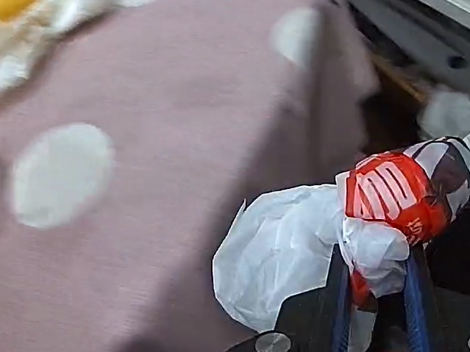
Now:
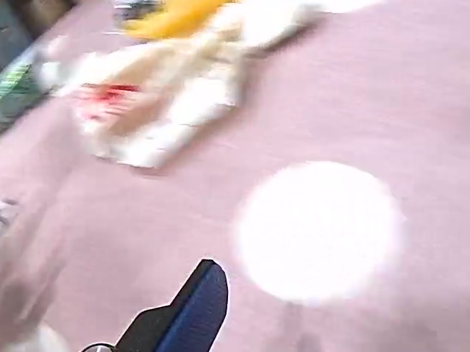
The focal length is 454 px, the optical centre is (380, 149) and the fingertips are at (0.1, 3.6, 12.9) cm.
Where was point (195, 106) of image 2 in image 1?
out of view
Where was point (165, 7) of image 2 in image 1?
out of view
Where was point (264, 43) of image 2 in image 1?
[62, 29]
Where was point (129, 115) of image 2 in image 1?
out of view
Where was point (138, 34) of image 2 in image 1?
out of view
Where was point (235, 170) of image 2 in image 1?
[20, 131]
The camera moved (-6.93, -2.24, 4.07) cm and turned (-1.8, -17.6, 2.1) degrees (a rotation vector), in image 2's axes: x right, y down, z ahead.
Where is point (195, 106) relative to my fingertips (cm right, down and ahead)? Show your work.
In image 1: out of view, so can't triangulate
Depth ≈ 23.4 cm
Right of the camera ≈ -10.2 cm
Down from the camera ≈ -2.4 cm
Offset = (right, down, depth) - fingertips = (-10.2, -2.4, 23.4) - (0.1, 3.6, 12.9) = (-10.3, -6.0, 10.5) cm
Would closing now pinch that exact spot? no
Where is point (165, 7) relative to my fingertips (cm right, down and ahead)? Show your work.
In image 1: out of view, so can't triangulate
Depth ≈ 29.1 cm
Right of the camera ≈ -15.5 cm
Down from the camera ≈ -10.3 cm
Offset = (right, down, depth) - fingertips = (-15.5, -10.3, 29.1) - (0.1, 3.6, 12.9) = (-15.6, -13.9, 16.2) cm
Would closing now pinch that exact spot? no
